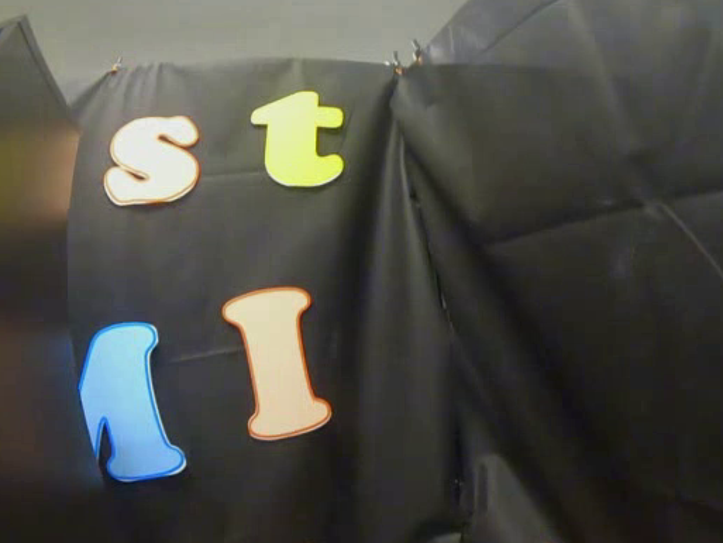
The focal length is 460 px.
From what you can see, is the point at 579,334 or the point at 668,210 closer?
the point at 668,210

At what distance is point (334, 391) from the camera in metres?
0.860

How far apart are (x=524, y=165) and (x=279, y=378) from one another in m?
0.595

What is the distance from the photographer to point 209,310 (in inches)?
31.41

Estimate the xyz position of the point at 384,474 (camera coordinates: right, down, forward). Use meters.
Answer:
(0.037, 0.460, 0.821)

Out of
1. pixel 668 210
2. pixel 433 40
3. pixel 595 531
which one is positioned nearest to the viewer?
pixel 668 210

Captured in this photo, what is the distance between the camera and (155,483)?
0.660 meters

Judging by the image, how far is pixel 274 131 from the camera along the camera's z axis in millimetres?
940

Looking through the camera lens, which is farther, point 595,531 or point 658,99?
point 595,531

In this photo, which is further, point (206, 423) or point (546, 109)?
point (206, 423)

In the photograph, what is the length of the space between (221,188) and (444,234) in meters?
0.448

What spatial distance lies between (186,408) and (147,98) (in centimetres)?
72.8

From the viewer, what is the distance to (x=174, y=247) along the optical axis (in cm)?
79.5

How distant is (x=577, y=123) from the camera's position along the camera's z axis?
1.562 feet

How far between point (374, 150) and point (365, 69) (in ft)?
0.947

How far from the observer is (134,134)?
0.802m

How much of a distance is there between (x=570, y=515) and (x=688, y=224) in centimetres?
52.5

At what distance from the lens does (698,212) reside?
323mm

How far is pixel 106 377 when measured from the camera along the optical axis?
0.672 metres

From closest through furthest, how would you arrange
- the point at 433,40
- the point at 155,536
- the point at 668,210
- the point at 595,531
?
the point at 668,210 < the point at 595,531 < the point at 155,536 < the point at 433,40

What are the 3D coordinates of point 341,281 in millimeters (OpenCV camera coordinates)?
(-40, 22, 919)

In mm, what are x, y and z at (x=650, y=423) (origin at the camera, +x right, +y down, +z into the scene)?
(306, 171, 380)

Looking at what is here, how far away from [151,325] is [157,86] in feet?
1.934
